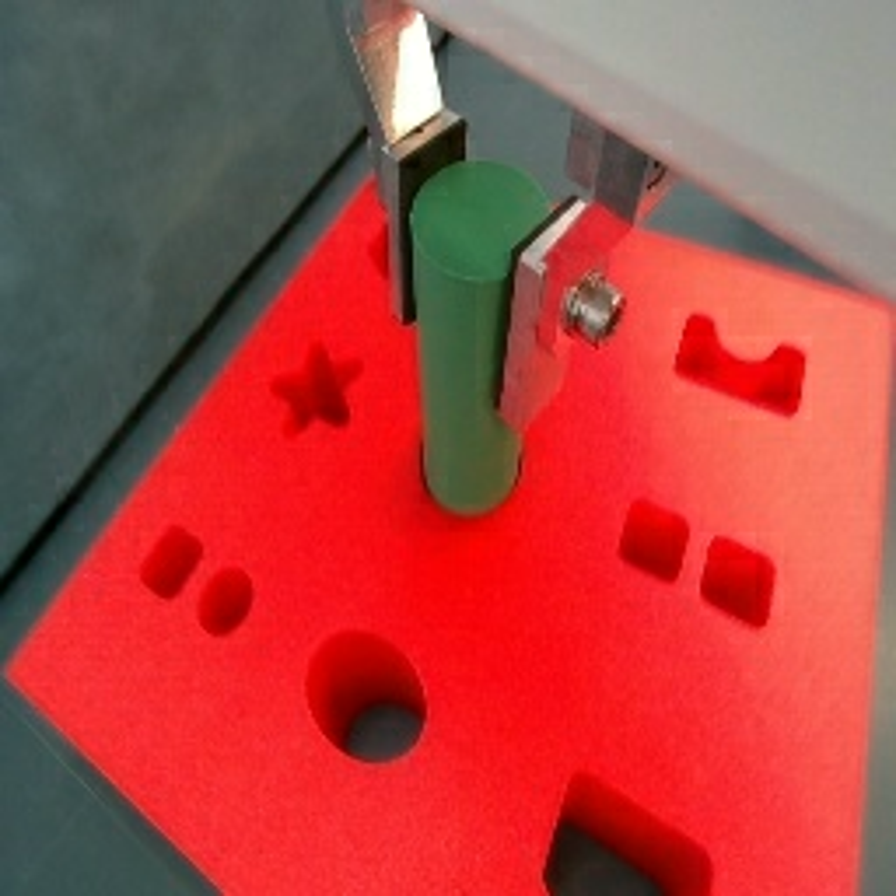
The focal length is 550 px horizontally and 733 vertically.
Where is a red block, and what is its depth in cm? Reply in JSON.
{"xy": [659, 645], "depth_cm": 15.3}
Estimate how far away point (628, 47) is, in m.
0.067
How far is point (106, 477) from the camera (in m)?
0.277
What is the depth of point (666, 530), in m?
0.176
